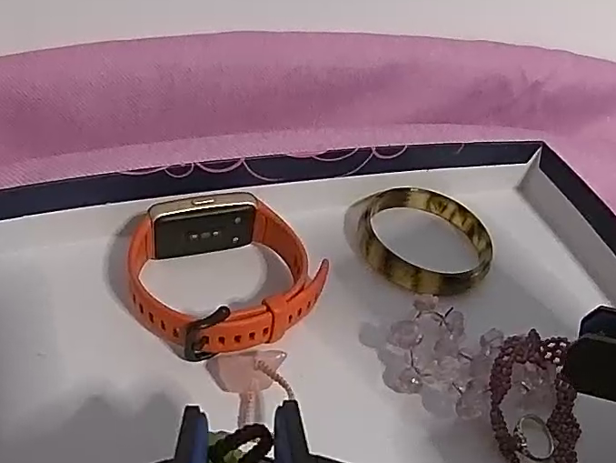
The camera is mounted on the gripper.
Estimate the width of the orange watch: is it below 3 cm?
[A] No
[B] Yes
[A] No

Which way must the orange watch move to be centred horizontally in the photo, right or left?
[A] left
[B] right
[B] right

